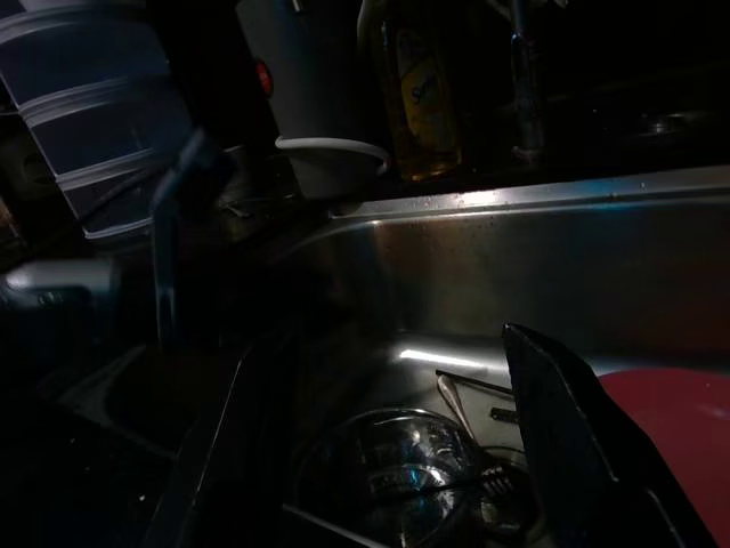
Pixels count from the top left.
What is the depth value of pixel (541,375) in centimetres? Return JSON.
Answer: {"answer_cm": 8.9}
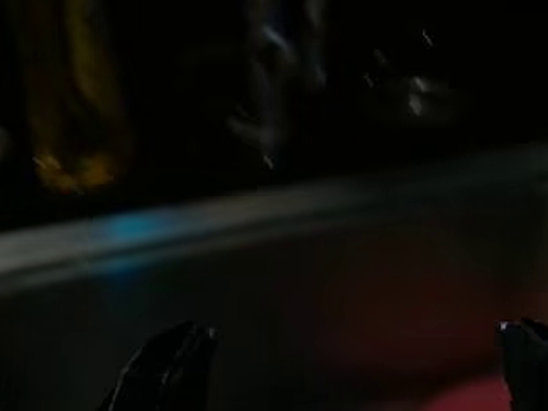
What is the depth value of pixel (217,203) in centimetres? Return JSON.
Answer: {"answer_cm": 42.2}
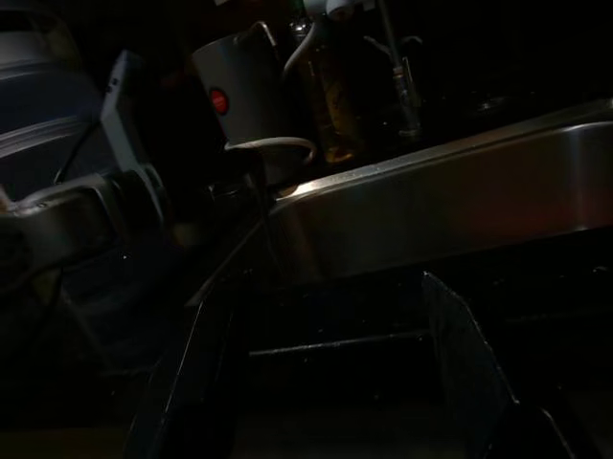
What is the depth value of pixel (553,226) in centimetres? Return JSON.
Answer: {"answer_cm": 55.9}
